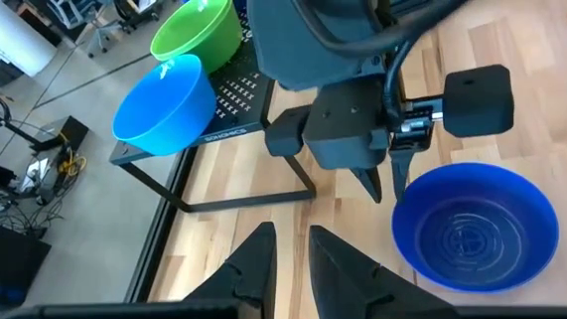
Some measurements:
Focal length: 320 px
What is the depth value of the green bowl at (208,41)?
1) 4.4in
2) 14.2in
3) 25.6in
4) 7.9in
=> 2)
The green bowl at (208,41): how far above or below the gripper axis, as the wrist camera sees it?
1) 3.2in up
2) 3.2in down
=> 1)
how far sideways is the blue mini bowl at (475,222) from the tool tip
1) 7.5in to the left
2) 7.5in to the right
=> 2)
Given the gripper's current pointing direction, how far ahead of the fingertips is the blue mini bowl at (475,222)?
1) 4.2in
2) 2.5in
3) 7.0in
=> 3)
